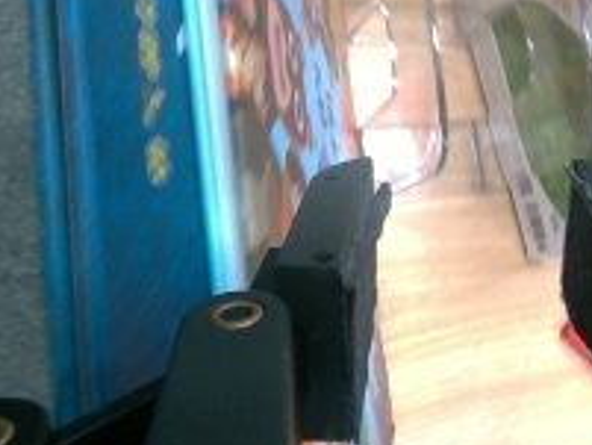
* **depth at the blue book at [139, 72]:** 0.124 meters
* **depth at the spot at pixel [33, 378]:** 0.956 meters
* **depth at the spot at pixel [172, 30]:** 0.124 meters
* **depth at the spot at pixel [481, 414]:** 0.392 meters
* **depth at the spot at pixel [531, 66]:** 0.338 meters
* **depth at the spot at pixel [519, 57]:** 0.347 meters
